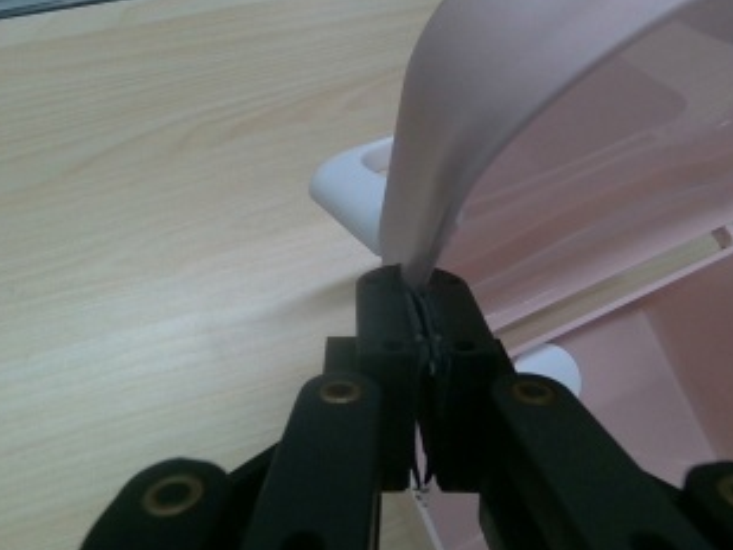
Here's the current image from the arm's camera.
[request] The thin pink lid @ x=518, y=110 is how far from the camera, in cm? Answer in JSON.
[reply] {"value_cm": 7.2}
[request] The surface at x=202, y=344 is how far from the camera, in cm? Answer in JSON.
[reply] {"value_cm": 30.9}
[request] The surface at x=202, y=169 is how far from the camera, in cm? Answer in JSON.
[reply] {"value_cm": 33.0}
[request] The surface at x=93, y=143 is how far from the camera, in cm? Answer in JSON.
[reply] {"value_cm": 32.2}
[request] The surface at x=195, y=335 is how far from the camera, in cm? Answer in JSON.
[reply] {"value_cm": 31.0}
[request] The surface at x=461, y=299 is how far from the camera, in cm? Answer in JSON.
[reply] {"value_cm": 9.7}
